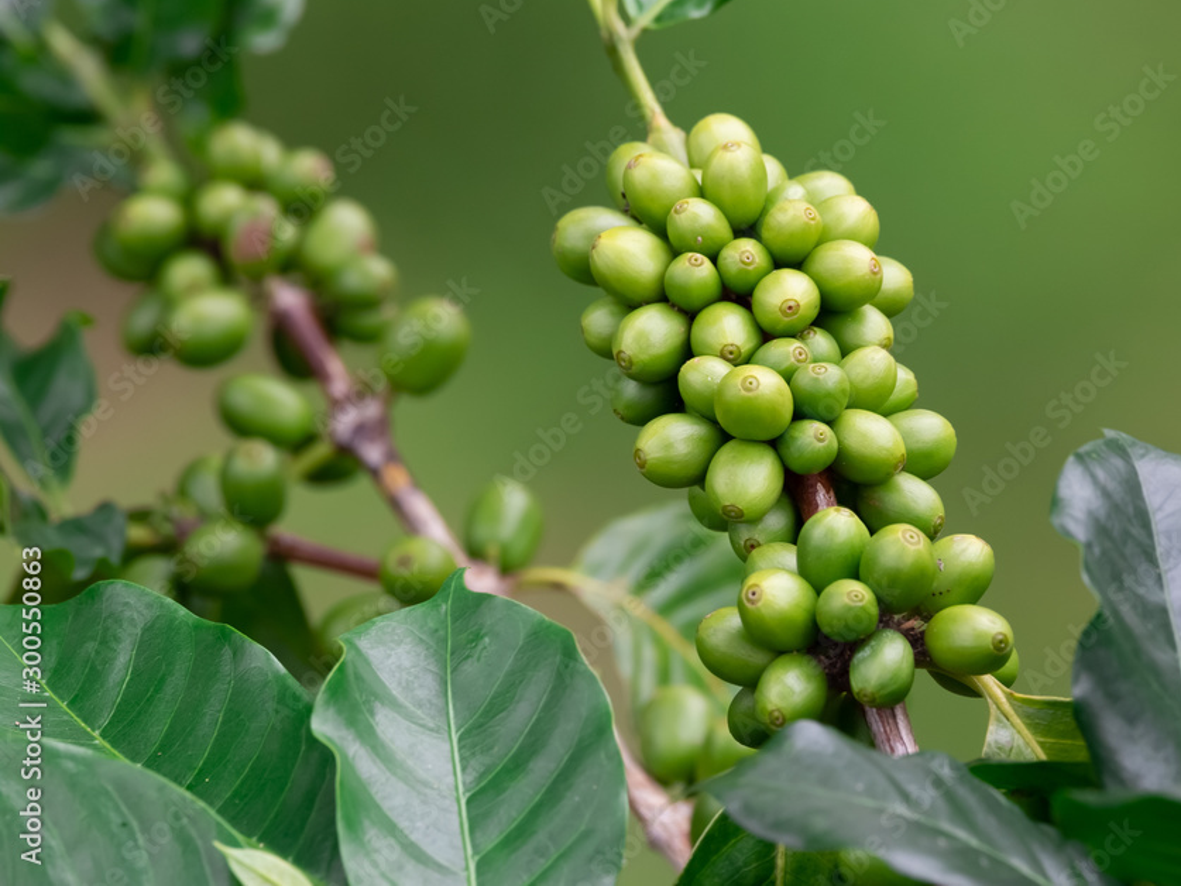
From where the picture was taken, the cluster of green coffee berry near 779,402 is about 28 cm away.
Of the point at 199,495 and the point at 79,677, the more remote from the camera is the point at 199,495.
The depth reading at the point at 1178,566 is 27 cm.
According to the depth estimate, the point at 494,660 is 28 cm from the camera.
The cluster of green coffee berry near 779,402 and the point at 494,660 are 7 cm apart.
